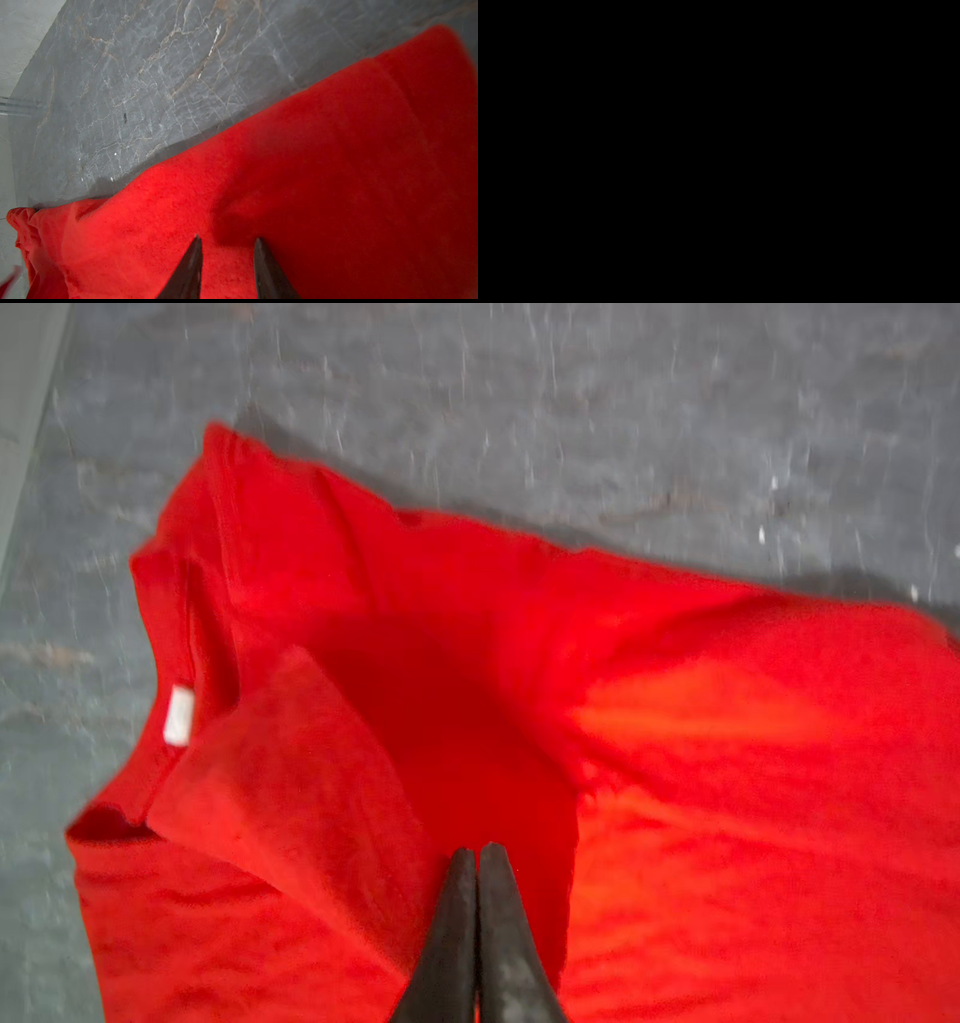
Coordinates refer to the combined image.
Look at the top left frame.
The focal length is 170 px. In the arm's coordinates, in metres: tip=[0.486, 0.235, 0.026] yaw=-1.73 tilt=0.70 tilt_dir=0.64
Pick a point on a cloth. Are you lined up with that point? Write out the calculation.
Cloth: pixel (336, 155)
Where the gripper would land if it went straight down: (233, 240)
Offset right in the picture ~ 0.052 m
Offset up in the picture ~ 0.048 m
Picture right, in the arm's axes = (cos(yaw), sin(yaw)) = (cos(-1.73), sin(-1.73)) = (-0.159, -0.987)
Picture up, in the arm's axes = (-sin(yaw), cos(yaw)) = (0.987, -0.159)
Move = offset right * picture right + offset up * picture up = 0.052 * (-0.159, -0.987) + 0.048 * (0.987, -0.159) = (0.039, -0.059) m
Target = tip + move = (0.486, 0.235) + (0.039, -0.059) = (0.525, 0.176) m
Length of the move = sqrt(0.039**2 + (-0.059)**2) = 0.071 m
Lined up (within 0.02 m)? 0.071 >= 0.02, so no
